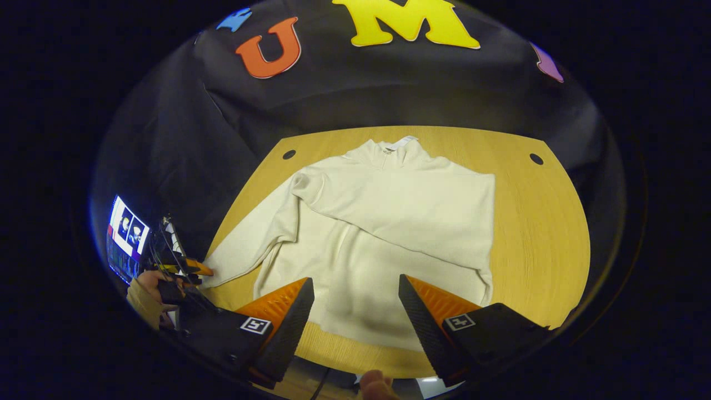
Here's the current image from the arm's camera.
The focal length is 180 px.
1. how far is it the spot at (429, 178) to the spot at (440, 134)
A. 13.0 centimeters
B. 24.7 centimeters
B
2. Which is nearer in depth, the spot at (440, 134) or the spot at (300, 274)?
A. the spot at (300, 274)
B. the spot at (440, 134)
A
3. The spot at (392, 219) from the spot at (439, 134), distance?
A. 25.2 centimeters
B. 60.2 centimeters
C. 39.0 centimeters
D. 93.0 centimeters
C
